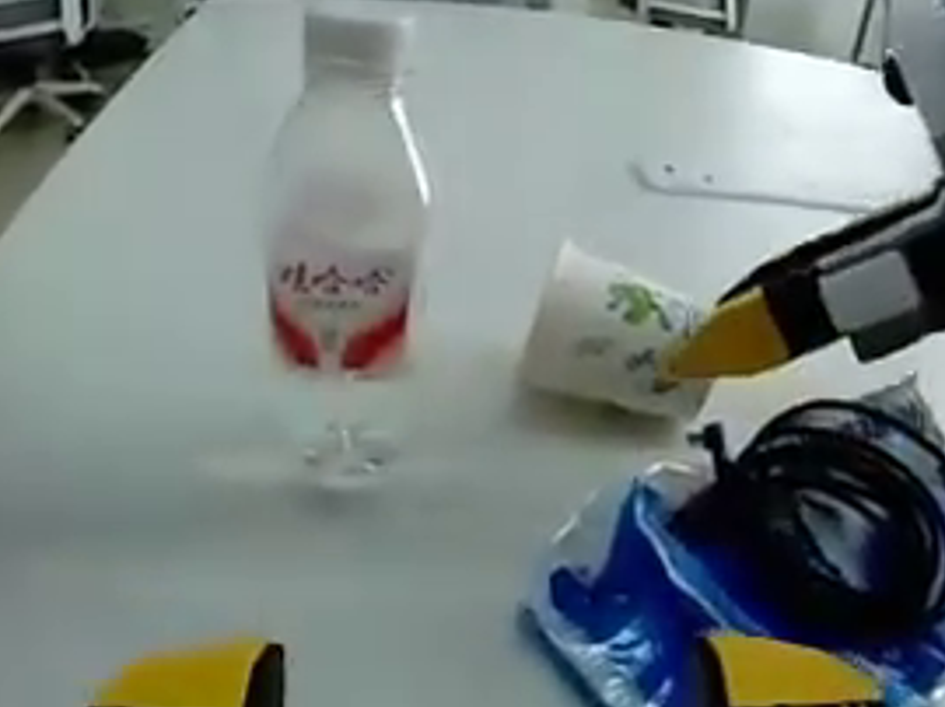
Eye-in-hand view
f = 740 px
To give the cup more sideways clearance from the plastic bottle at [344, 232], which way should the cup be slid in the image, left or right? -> Right.
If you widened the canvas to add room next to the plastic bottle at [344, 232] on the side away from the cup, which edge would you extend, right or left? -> Left.
